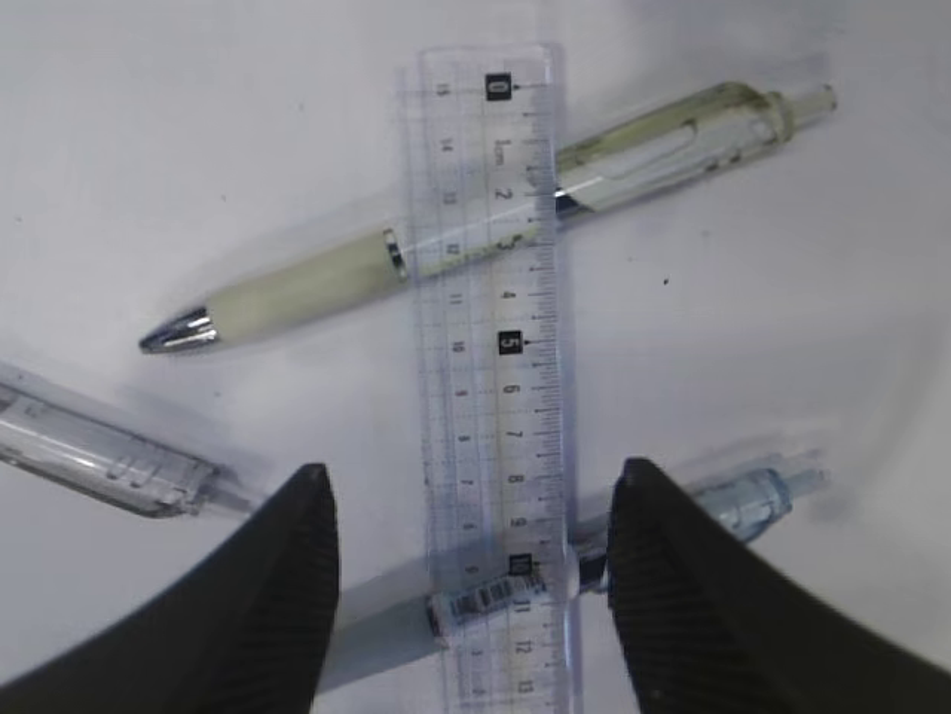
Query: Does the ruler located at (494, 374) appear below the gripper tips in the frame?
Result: No.
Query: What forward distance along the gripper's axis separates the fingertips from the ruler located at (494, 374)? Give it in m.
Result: Close to 0.043 m.
